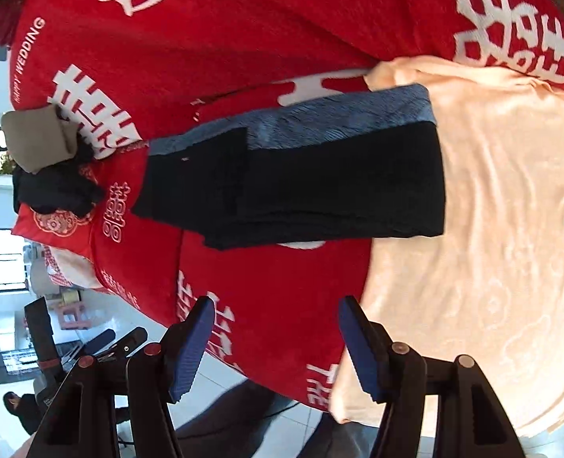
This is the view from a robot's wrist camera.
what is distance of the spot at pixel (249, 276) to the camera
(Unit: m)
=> 0.332
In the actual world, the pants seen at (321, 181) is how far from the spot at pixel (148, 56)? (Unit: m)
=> 0.360
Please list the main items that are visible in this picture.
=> The picture shows a folded dark garment, red fabric with white lettering, a peach-coloured cloth, folded clothing at the left, and black robotic grippers.
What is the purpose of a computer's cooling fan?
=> A cooling fan moves air through the computer to carry heat away from its components.
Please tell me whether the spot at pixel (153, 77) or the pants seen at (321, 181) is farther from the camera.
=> spot at pixel (153, 77)
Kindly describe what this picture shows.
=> A robot with black grippers is positioned before a bed-like surface covered in red and peach fabric, on which a dark folded garment has been laid.
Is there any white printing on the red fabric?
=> Yes, the red fabric bears white printed characters and lettering.
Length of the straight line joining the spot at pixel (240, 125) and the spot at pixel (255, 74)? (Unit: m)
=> 0.086
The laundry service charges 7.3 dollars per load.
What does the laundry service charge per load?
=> 7.3 dollars
